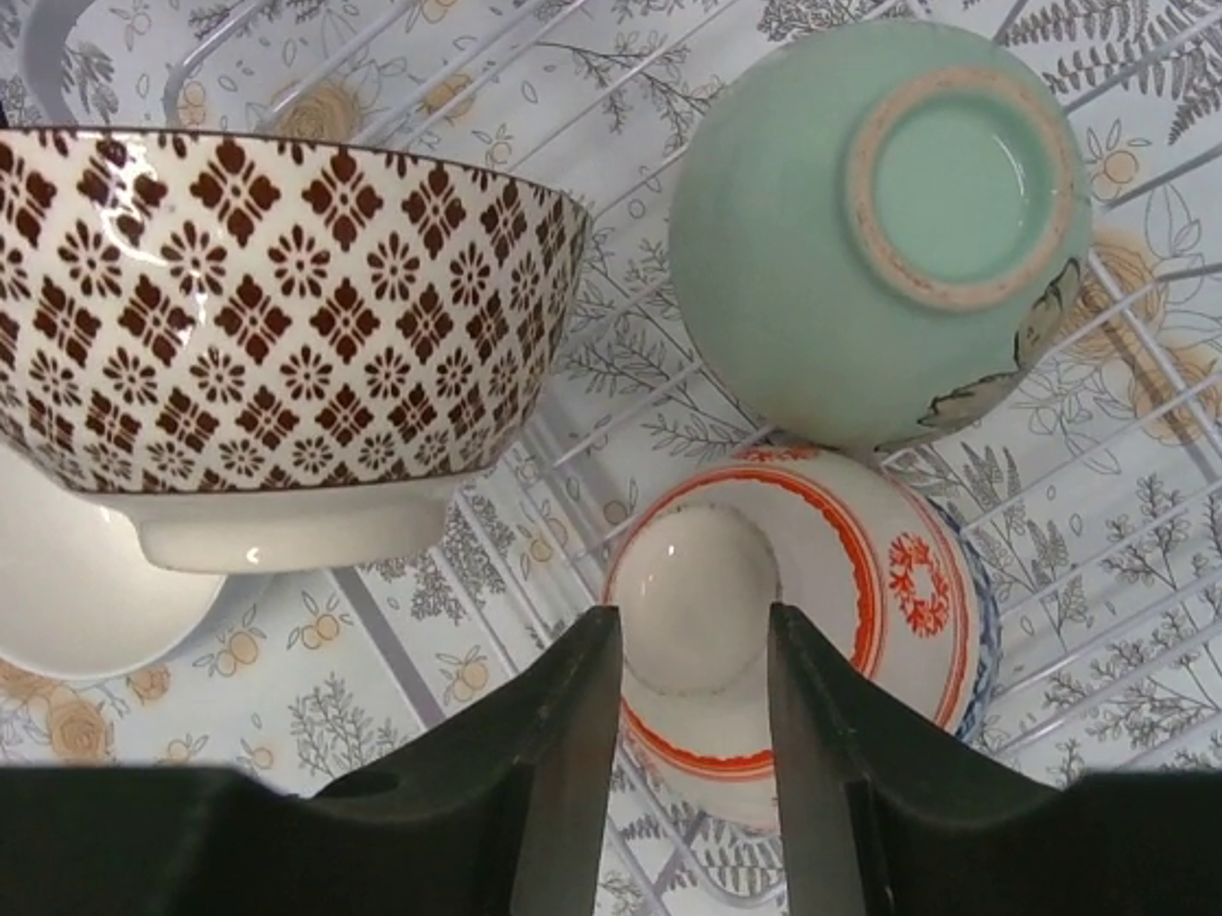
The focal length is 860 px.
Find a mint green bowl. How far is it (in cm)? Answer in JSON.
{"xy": [882, 230], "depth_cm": 19.1}
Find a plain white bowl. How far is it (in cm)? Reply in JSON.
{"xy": [90, 613], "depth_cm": 29.2}
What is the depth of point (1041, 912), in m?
0.038
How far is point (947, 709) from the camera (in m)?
0.219
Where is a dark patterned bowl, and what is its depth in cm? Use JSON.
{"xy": [259, 318], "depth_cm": 10.9}
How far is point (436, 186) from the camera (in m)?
0.115
